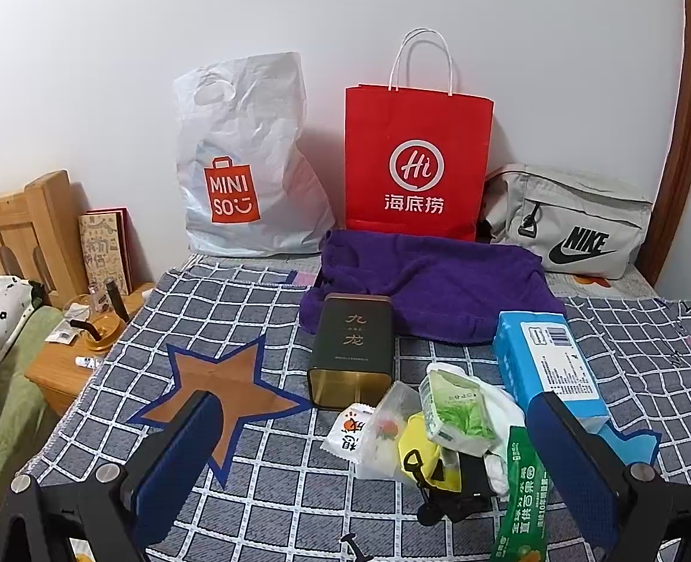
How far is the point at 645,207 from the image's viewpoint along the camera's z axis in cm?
52.1

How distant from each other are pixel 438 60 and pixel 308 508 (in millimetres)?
682

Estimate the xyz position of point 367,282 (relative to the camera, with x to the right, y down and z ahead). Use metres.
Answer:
(0.032, 0.002, 0.528)

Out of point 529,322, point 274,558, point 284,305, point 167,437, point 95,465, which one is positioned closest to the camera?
point 167,437

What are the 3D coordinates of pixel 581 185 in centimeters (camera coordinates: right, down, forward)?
(41.6, -17.5, 53.5)

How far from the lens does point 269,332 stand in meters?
0.45

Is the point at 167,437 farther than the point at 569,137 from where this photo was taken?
No

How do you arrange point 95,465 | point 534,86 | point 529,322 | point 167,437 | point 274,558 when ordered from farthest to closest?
1. point 534,86
2. point 529,322
3. point 95,465
4. point 274,558
5. point 167,437

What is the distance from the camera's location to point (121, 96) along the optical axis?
24.42 inches

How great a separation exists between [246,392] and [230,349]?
0.244 feet

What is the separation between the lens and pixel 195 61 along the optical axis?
1.908 ft

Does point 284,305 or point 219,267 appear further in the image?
point 219,267

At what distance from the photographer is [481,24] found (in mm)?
501

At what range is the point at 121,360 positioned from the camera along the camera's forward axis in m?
0.39

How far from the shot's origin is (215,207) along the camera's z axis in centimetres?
53.8

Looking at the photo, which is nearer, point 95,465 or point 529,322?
point 95,465

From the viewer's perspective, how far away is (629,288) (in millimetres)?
552

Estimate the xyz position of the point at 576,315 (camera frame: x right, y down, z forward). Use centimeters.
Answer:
(34.7, 5.1, 46.9)

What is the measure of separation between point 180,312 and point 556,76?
2.514ft

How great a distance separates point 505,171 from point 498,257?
0.15m

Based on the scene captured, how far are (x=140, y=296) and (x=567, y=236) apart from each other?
3.101 ft

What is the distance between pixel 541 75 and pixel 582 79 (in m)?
0.09

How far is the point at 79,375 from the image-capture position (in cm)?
57.3
